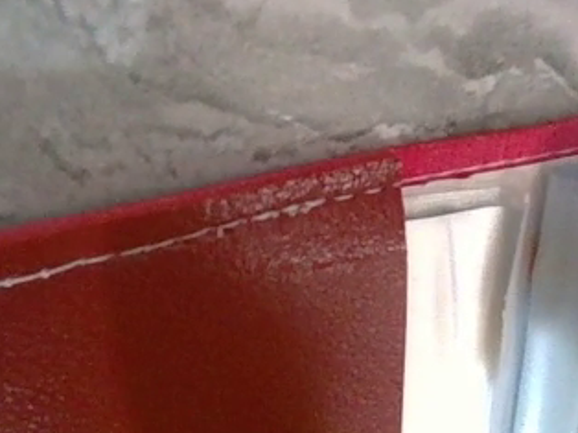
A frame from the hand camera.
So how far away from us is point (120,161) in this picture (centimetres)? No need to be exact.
7 centimetres.
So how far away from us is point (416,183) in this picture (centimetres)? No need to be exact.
8 centimetres.
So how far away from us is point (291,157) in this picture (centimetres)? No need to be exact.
7 centimetres.
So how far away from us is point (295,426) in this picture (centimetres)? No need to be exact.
8 centimetres.
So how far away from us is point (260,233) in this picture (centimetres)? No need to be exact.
7 centimetres.
